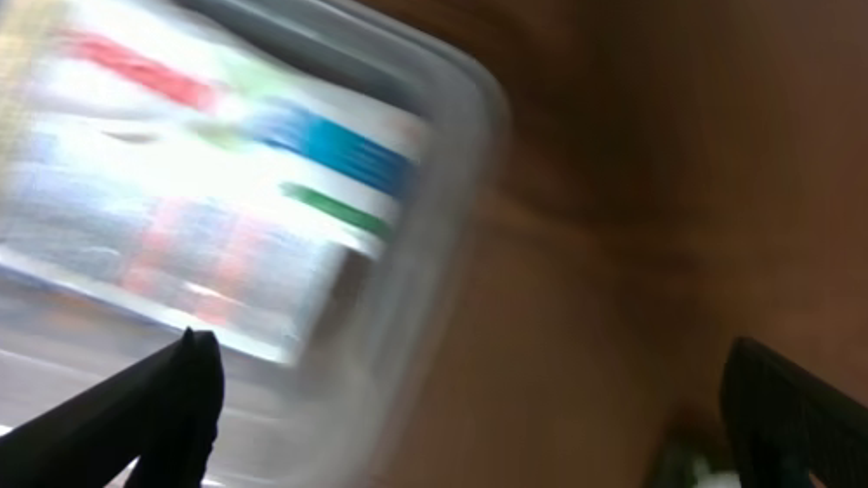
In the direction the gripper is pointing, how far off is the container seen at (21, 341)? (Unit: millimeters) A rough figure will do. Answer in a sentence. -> The approach depth from the fingertips to the container is about 95 millimeters.
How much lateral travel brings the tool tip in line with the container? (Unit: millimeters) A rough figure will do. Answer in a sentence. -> To be in line with the container, the fingertips should slide 173 millimeters to the left.
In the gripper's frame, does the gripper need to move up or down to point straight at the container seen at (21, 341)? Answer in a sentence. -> For pointing at the container seen at (21, 341), the required vertical shift in the end effector's frame is down.
